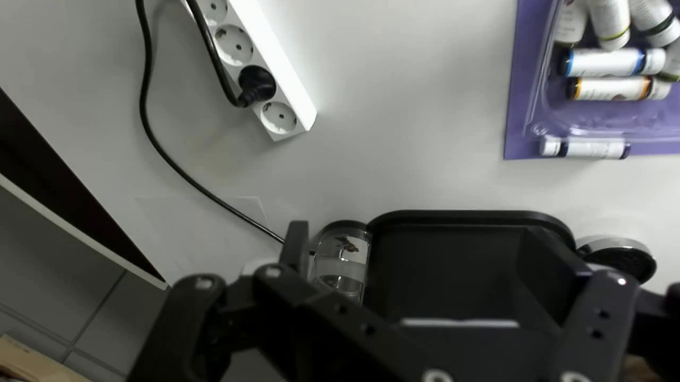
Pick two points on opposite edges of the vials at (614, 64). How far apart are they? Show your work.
Actual size ≈ 2.2 cm
Endpoints: (614, 50), (615, 76)
Apparent size = √((615 − 614)² + (76 − 50)²) = 26 px
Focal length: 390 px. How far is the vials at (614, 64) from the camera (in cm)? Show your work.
Depth = focal length × actual size / apparent size = 390 × 2.2 / 26 = 33.0 cm
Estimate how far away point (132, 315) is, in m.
1.085
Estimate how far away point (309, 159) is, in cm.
49.4
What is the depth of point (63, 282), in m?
0.993
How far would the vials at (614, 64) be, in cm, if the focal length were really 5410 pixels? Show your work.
Depth = focal length × actual size / apparent size = 5410 × 2.2 / 26 = 457.8 cm
